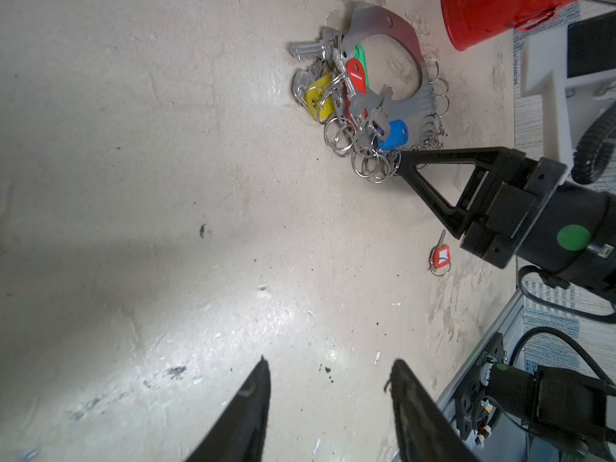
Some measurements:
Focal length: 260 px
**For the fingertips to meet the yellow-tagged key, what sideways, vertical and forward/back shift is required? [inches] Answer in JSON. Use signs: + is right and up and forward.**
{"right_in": -0.3, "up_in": 3.3, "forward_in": 5.4}

